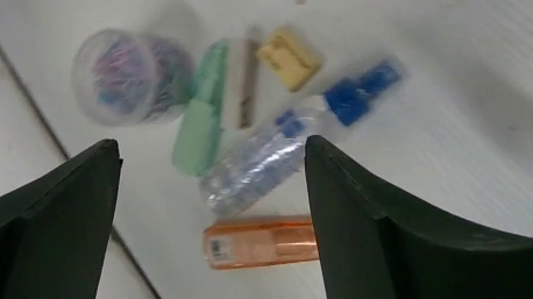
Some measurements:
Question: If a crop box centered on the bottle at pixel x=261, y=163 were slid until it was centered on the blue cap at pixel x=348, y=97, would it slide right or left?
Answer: Right

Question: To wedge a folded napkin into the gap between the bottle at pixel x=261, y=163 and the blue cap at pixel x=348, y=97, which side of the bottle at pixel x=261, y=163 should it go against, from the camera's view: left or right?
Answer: Right

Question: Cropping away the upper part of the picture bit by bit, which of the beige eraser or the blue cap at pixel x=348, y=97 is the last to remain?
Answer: The blue cap

